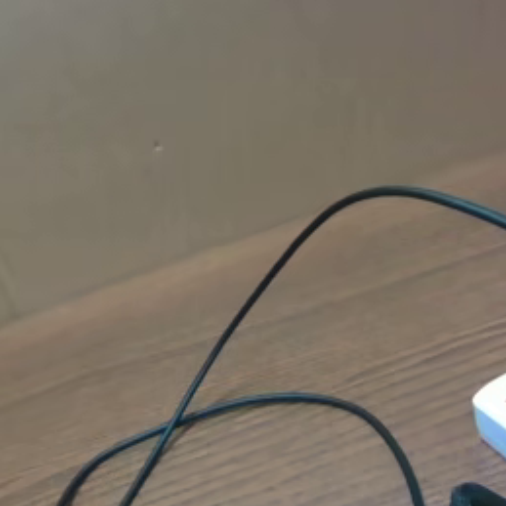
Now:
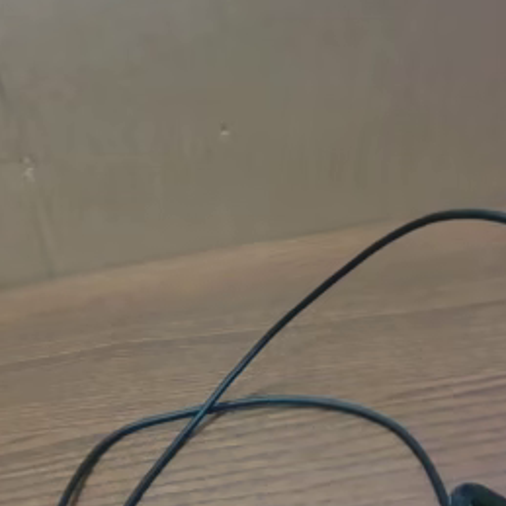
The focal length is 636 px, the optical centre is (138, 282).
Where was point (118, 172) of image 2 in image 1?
[62, 204]
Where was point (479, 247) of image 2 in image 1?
[420, 215]
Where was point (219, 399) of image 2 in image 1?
[186, 411]
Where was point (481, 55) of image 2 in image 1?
[389, 32]
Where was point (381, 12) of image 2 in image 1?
[285, 7]
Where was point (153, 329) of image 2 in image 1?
[118, 352]
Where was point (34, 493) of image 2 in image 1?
out of view
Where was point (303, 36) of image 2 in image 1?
[215, 42]
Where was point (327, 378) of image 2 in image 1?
[288, 371]
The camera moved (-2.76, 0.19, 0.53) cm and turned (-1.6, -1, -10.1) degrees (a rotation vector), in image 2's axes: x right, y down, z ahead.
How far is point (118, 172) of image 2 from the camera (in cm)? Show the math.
In image 1: (62, 204)
Lens distortion: small
Corrected for the turn = (62, 204) rotated by (1.6, 1, 10.1) degrees = (89, 175)
Disparity in x = 89 − 118 = -29 px
Pixels from centre = 89 − 138 = -49 px
Depth = (focal length × move right − pixels from centre × move ahead) ÷ disparity = (636 × (-2.76) − (-49) × 0.53) ÷ (-29) = (-1755.36 − (-25.97)) ÷ (-29) = -1729.39 ÷ (-29) = 59.6 cm
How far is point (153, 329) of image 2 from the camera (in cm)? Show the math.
In image 1: (118, 352)
Lens distortion: small
Corrected for the turn = (118, 352) rotated by (1.6, 1, 10.1) degrees = (119, 331)
Disparity in x = 119 − 153 = -34 px
Pixels from centre = 119 − 138 = -19 px
Depth = (focal length × move right − pixels from centre × move ahead) ÷ disparity = (636 × (-2.76) − (-19) × 0.53) ÷ (-34) = (-1755.36 − (-10.07)) ÷ (-34) = -1745.29 ÷ (-34) = 51.3 cm
